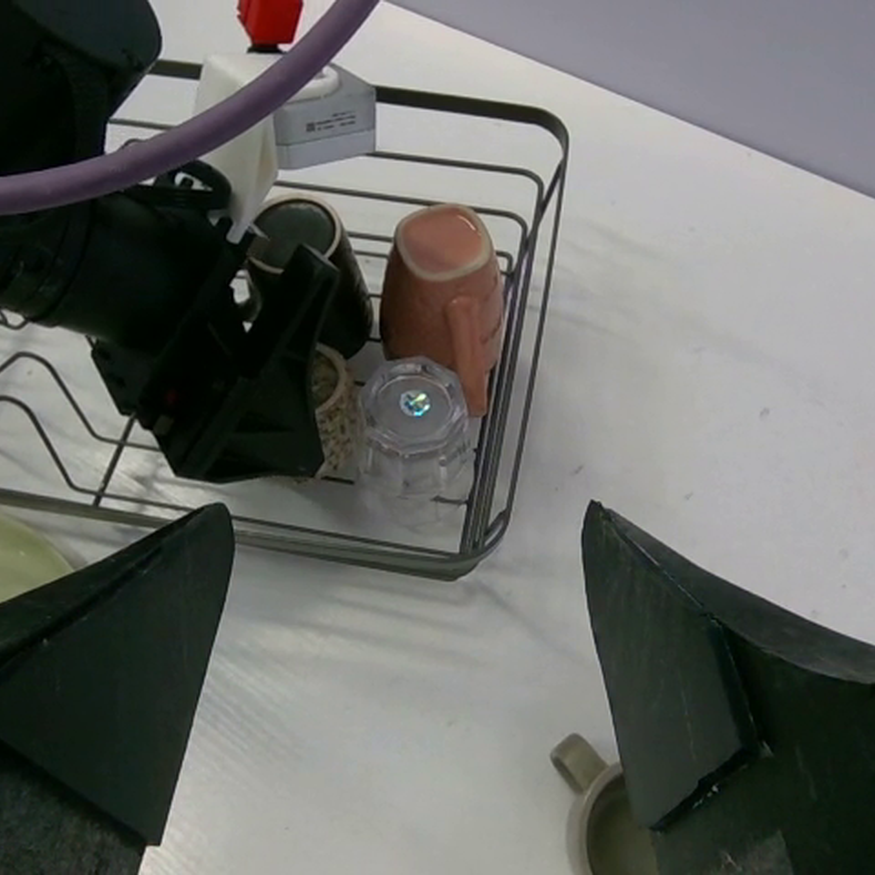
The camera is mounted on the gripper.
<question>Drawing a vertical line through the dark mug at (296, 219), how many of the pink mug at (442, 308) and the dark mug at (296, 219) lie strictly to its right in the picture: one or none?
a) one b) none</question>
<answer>a</answer>
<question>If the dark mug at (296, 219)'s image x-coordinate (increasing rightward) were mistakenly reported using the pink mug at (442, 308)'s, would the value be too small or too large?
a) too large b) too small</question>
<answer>a</answer>
